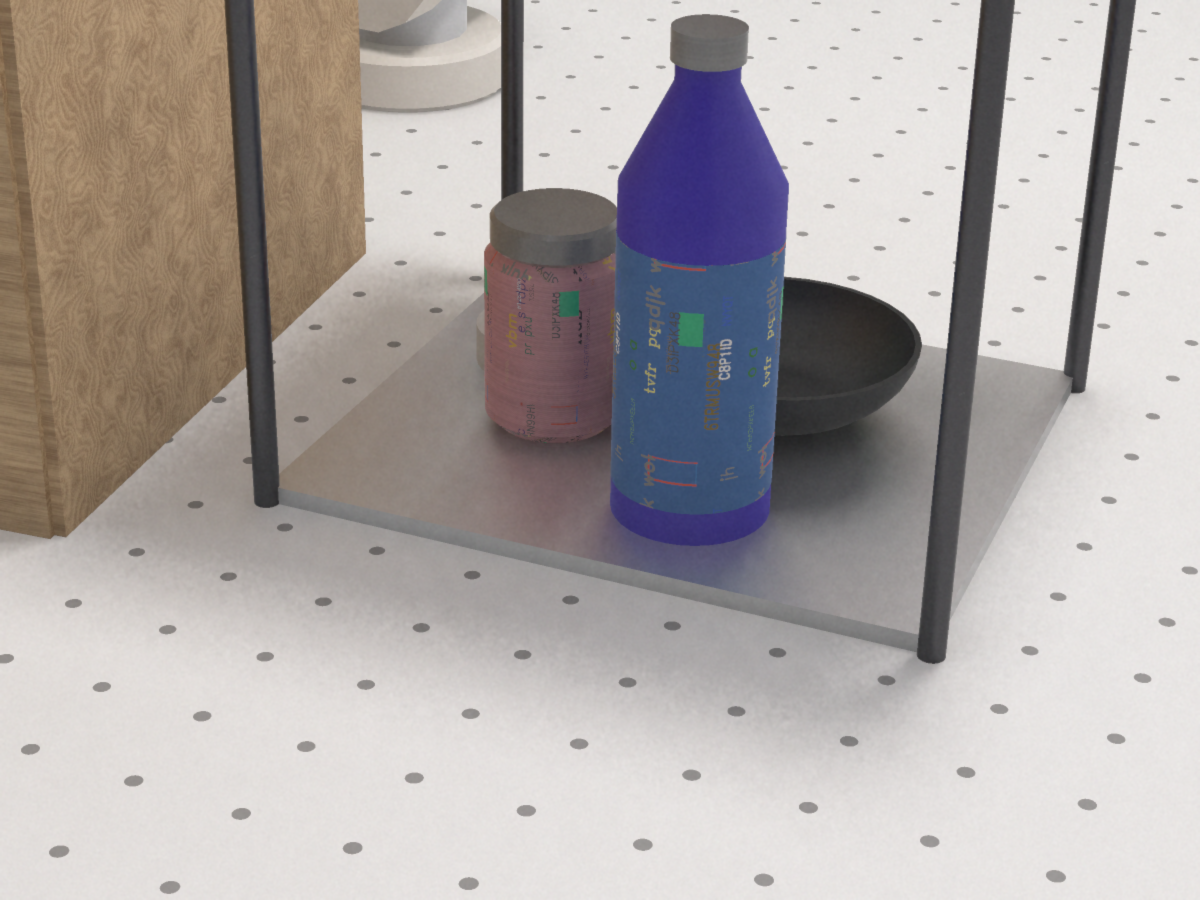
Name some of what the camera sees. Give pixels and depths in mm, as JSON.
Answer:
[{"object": "jar", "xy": [550, 314], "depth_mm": 1002}]

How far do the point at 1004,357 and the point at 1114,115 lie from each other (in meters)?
0.148

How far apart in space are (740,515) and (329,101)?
0.343m

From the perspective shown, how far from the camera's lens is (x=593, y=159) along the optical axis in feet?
4.491

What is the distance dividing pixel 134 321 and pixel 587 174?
0.410m

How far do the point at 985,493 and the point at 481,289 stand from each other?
318mm

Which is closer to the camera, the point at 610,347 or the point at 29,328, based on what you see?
the point at 29,328

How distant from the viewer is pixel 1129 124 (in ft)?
4.718

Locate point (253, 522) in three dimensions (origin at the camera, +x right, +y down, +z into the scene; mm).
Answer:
(-147, 31, 988)

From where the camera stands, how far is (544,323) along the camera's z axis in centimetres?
100.4

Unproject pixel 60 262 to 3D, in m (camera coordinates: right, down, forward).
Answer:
(-0.216, -0.075, 0.932)

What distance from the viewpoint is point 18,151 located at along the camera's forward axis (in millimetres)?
894

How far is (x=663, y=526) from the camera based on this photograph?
0.959 m

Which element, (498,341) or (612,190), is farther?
(612,190)

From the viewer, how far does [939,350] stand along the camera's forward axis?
44.48 inches

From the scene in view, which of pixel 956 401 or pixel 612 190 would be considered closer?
pixel 956 401

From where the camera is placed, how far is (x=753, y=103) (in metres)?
1.459

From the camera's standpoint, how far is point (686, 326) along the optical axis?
91.4cm
